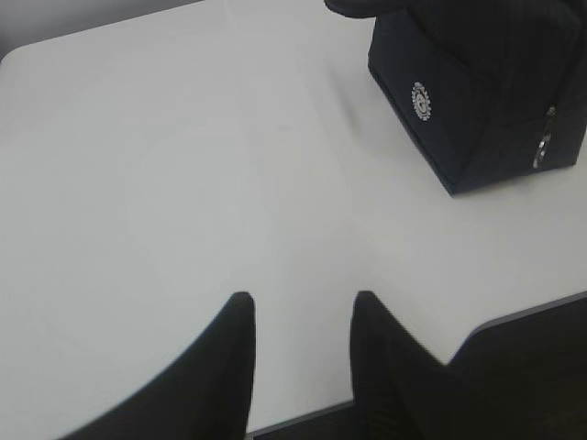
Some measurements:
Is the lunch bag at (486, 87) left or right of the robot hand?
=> Right
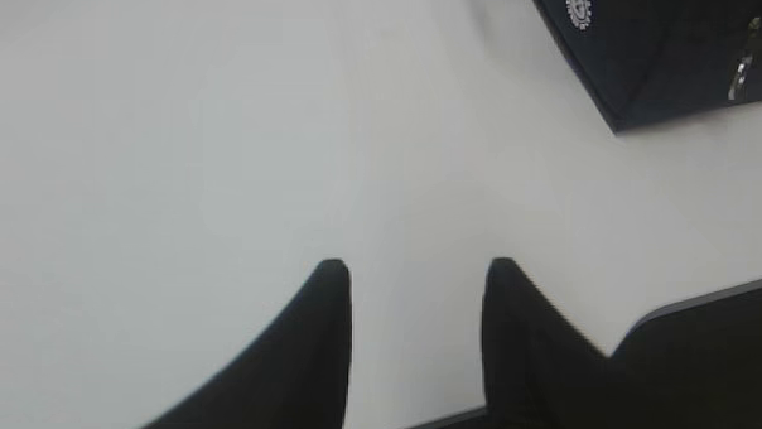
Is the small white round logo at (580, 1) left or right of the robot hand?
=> Right
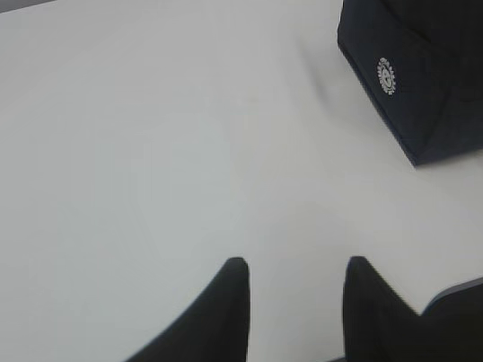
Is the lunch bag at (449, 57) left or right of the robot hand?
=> Right
